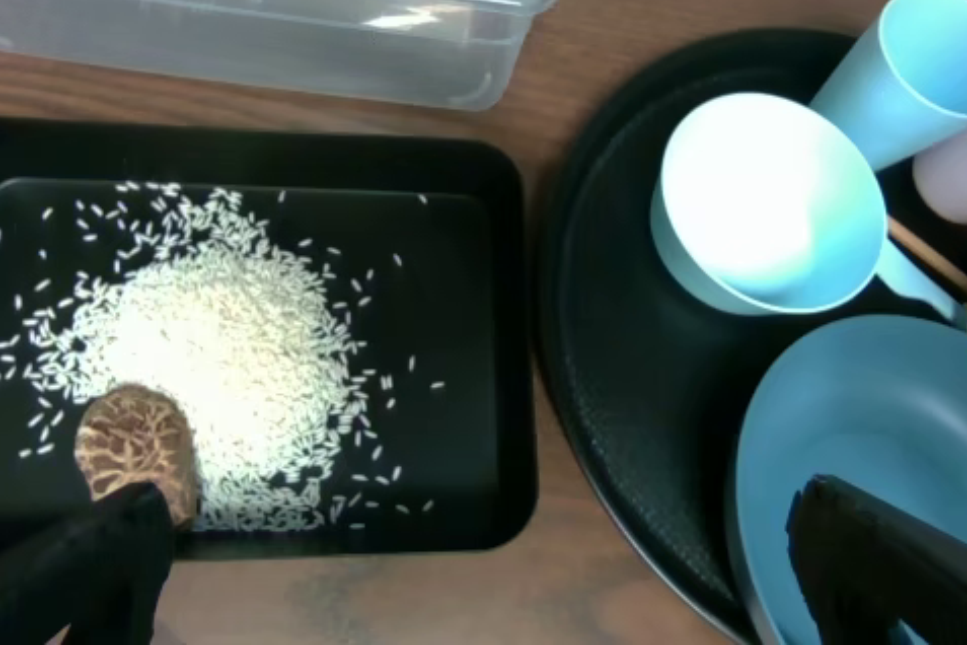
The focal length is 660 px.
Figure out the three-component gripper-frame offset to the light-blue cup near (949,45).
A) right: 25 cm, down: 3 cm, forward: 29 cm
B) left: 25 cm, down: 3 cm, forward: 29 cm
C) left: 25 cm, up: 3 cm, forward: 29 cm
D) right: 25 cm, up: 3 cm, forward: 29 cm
D
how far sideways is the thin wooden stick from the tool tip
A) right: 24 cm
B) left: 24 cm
A
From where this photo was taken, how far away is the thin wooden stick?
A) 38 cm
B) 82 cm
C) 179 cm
A
